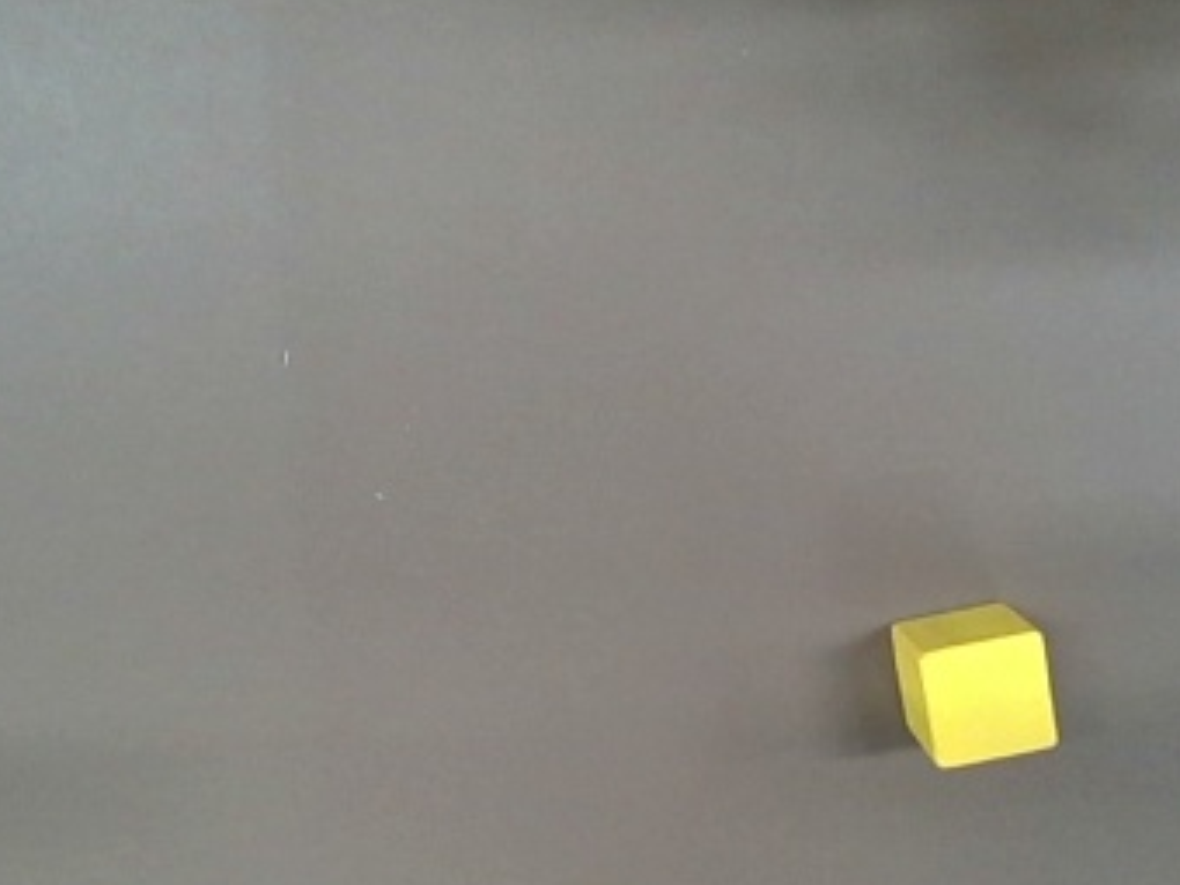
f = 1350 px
I'd like to know the width of the block at 976,688. Roughly is fine. Reply in plain English.
Answer:
Around 6 cm, I'd say.
Depth reading at the block at 976,688? Roughly is fine. Reply in plain English.
Answer:
53 cm from the camera.
